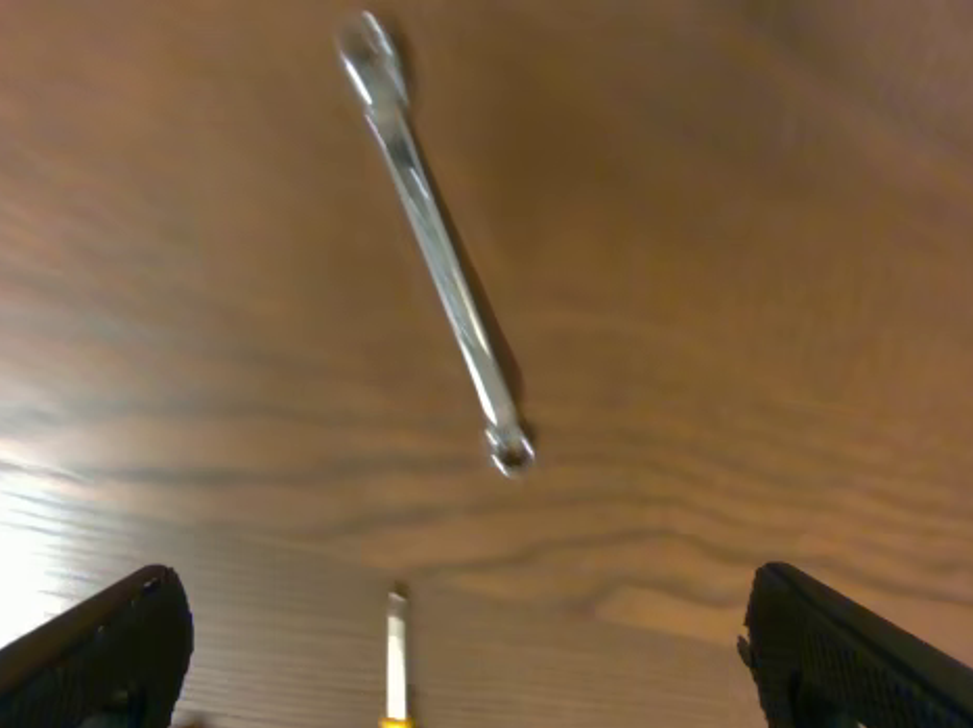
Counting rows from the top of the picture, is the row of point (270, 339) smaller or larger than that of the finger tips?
smaller

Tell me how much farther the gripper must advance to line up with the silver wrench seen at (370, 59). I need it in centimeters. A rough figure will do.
18 centimeters

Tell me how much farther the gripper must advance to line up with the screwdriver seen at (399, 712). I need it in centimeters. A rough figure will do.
12 centimeters

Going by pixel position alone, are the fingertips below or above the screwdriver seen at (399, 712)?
above

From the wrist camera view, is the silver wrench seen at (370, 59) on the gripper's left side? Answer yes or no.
yes

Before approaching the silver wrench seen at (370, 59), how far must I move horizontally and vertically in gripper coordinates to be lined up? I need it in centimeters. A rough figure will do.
3 centimeters to the left, 7 centimeters up

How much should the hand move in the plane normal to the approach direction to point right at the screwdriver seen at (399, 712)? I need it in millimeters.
23 millimeters to the left, 164 millimeters down

